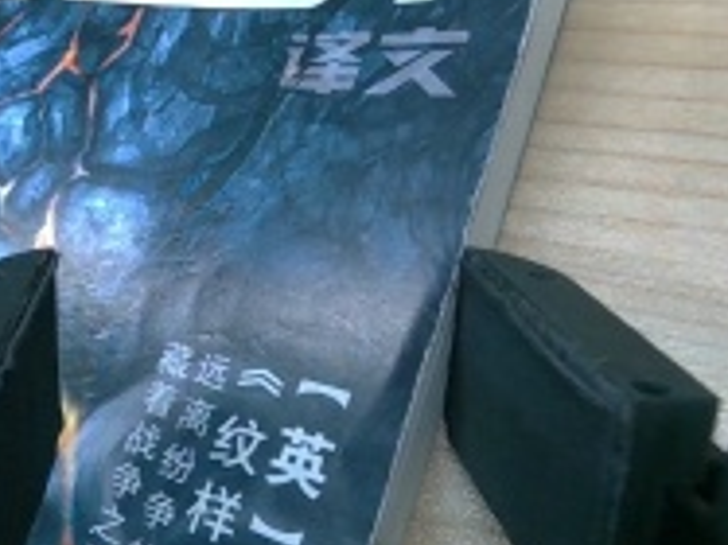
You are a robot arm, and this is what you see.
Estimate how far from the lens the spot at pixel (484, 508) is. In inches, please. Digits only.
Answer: 4.4
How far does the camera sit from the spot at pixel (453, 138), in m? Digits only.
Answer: 0.117
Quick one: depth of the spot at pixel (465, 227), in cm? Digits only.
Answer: 11.2
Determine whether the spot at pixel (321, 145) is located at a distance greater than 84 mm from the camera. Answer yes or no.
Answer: yes
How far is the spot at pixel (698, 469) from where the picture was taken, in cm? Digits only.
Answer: 7.6
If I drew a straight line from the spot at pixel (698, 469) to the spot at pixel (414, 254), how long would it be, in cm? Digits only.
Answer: 4.6
